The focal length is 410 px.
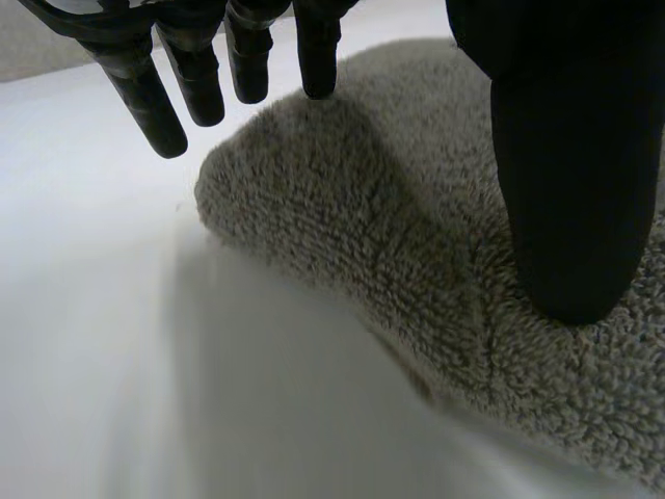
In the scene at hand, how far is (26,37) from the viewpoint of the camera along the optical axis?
58.0 cm

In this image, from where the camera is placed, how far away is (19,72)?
0.601 m

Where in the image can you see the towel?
(364, 217)
